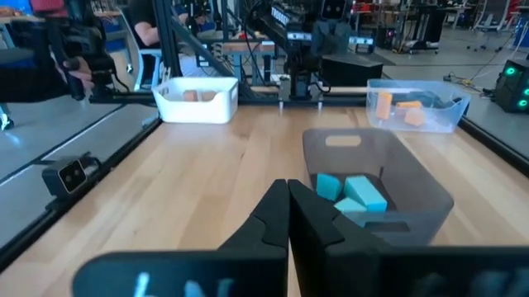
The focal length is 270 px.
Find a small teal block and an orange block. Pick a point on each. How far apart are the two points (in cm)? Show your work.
Small teal block: pixel (360, 190), depth ≈ 36.6 cm
Orange block: pixel (384, 96), depth ≈ 61.4 cm
Difference across the image ≈ 22.9 cm
Depth difference = 61.4 − 36.6 = 24.8 cm
Distance = √(difference across the image² + depth difference²) = √(22.9² + 24.8²) = 33.8 cm
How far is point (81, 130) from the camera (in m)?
2.633
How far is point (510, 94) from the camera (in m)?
2.957
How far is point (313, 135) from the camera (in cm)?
43.5
